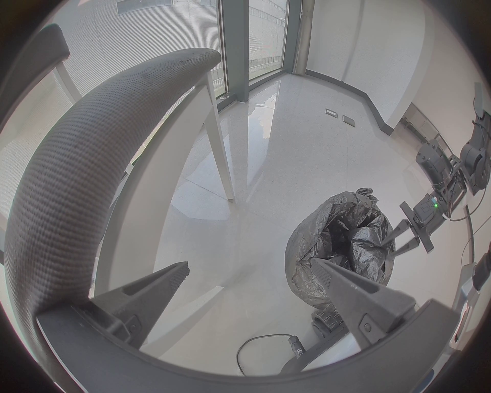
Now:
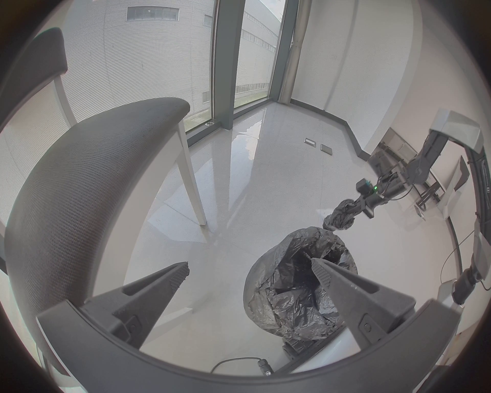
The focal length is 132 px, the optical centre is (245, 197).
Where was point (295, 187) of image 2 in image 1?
[320, 159]
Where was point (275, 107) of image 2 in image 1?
[290, 78]
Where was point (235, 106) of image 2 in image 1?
[250, 78]
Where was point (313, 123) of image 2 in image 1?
[332, 94]
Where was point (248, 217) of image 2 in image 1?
[274, 189]
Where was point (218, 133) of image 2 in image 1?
[233, 107]
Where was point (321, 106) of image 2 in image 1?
[339, 77]
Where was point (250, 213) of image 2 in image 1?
[277, 185]
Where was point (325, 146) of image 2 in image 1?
[347, 117]
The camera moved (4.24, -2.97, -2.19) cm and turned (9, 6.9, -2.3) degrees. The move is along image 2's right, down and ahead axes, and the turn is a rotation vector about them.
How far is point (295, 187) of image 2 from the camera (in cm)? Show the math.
Same point in image 1: (320, 159)
Lens distortion: too large to triangulate
Estimated depth ≈ 71.2 cm
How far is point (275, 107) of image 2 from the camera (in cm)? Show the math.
Same point in image 1: (290, 78)
Lens distortion: too large to triangulate
Estimated depth ≈ 167.8 cm
